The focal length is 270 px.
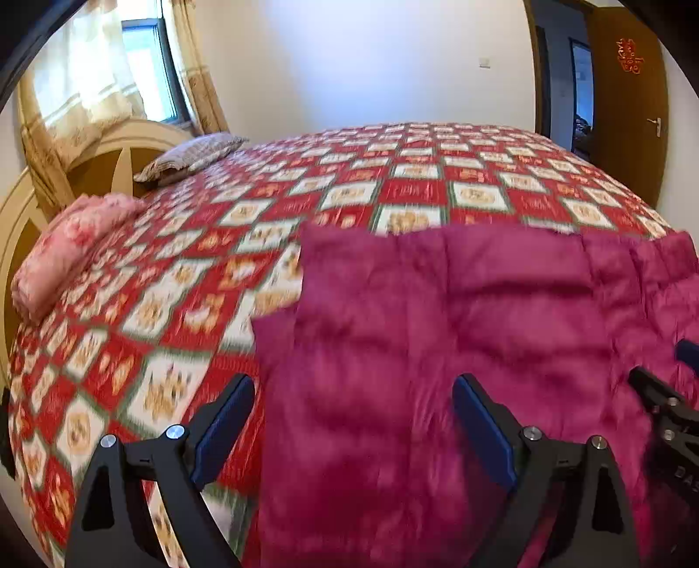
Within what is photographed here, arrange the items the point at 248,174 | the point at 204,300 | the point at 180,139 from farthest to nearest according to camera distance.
the point at 180,139 → the point at 248,174 → the point at 204,300

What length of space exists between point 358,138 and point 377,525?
95.4 cm

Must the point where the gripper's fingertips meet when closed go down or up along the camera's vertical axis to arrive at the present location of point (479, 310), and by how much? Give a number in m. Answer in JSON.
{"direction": "up", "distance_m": 0.029}

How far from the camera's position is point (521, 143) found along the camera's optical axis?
1.986 ft

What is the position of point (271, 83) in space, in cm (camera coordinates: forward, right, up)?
(154.5, -63.3, 172.2)

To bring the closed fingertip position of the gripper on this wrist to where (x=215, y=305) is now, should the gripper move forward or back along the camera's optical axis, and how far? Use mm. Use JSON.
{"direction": "forward", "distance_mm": 122}

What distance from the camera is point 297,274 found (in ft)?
0.854

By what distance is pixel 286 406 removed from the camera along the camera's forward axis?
107 millimetres

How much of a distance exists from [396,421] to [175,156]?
1.404 m

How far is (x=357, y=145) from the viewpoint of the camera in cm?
68.7

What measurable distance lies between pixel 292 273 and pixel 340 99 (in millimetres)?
2045

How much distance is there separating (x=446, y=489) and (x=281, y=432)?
0.234 ft

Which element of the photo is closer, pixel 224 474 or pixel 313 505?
pixel 313 505

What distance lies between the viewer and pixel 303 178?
51.0 cm

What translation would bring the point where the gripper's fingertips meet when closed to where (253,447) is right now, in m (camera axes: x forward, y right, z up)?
(0.009, -0.060, -0.055)

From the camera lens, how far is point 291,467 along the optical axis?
89mm

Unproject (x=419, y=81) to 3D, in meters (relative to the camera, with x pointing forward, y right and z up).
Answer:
(1.460, 0.507, 1.633)

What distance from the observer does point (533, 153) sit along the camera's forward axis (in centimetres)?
52.1

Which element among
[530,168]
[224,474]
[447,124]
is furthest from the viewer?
[447,124]

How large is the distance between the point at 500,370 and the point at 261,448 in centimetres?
13.9

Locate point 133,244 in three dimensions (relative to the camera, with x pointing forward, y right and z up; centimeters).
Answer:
(47.3, -52.0, 13.5)

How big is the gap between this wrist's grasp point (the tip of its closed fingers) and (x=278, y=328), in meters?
0.053

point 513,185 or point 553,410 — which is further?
point 513,185

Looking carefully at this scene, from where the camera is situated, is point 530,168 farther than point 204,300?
Yes

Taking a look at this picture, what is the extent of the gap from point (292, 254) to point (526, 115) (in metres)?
2.358

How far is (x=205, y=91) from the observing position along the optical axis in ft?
3.940

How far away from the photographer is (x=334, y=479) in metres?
0.086
